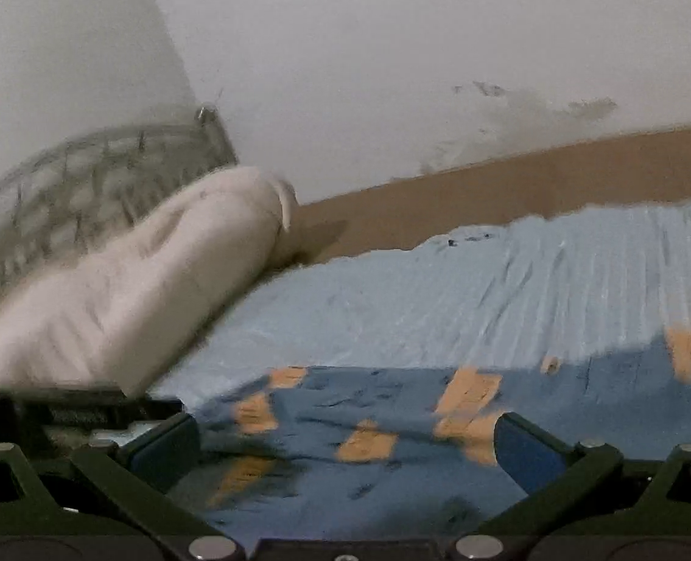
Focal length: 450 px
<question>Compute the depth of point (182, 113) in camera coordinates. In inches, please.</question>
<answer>It's 72 in away.</answer>
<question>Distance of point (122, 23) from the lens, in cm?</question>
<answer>160 cm or so.</answer>
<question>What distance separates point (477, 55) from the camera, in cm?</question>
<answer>Somewhere near 124 cm.</answer>
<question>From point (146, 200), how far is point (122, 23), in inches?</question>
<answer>approx 33 in</answer>
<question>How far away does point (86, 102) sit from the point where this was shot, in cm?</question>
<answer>148 cm from the camera.</answer>
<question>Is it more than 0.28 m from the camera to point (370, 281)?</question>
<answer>Yes</answer>
